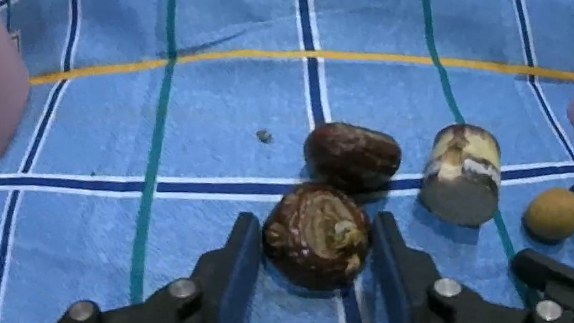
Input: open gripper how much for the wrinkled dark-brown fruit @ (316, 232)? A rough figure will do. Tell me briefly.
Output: 0.04 m, roughly.
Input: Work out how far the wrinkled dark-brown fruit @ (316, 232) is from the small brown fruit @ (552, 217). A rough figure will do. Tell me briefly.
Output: Straight line: 0.11 m.
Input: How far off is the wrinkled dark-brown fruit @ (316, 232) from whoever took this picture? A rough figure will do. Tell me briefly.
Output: The camera is 0.11 m from the wrinkled dark-brown fruit @ (316, 232).
